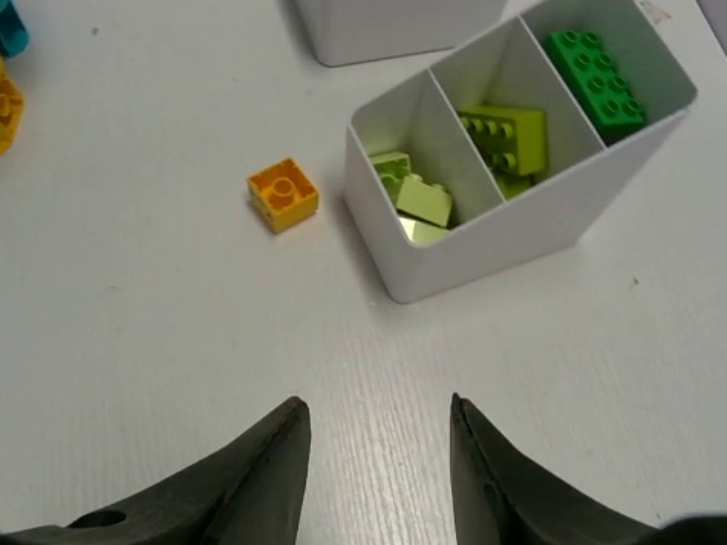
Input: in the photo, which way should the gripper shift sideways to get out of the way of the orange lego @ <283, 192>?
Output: right
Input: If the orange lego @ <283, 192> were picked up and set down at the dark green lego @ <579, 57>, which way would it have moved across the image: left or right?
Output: right
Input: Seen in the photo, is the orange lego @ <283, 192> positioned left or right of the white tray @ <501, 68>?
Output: left
